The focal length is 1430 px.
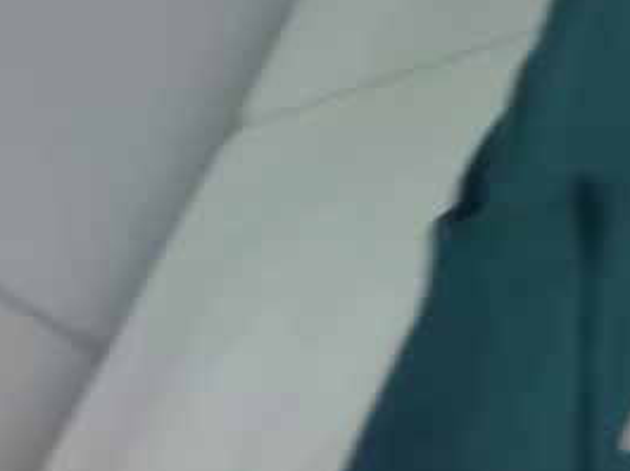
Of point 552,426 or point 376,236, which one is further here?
point 376,236

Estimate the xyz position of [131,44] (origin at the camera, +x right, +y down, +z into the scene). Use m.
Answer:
(-0.126, -0.131, 0.989)

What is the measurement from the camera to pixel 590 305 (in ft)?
1.74

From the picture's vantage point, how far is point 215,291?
2.807ft

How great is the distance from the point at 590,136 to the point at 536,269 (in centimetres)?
6.4

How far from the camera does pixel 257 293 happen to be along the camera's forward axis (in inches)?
31.52

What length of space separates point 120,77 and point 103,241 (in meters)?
0.11

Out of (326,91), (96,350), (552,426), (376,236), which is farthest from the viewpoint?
(96,350)

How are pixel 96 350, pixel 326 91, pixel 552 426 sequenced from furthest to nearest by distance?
pixel 96 350 > pixel 326 91 > pixel 552 426

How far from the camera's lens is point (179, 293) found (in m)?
0.91

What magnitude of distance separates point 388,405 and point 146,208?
17.20 inches

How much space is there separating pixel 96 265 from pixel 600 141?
0.49 metres

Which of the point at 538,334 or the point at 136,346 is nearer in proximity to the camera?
the point at 538,334

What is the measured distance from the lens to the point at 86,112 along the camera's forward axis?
979 mm

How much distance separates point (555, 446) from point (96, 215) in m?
0.54

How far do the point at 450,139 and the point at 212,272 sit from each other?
9.09 inches

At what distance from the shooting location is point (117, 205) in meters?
0.99

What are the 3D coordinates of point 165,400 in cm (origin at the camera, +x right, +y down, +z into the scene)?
(-8.4, 9.3, 83.0)

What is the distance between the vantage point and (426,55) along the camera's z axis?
0.78 meters

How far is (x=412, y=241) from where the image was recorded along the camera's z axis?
675 millimetres

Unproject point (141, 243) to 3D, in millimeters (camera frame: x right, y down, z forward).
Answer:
(-119, 5, 1003)

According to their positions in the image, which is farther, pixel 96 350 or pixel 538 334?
pixel 96 350

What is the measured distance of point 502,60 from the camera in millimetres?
693
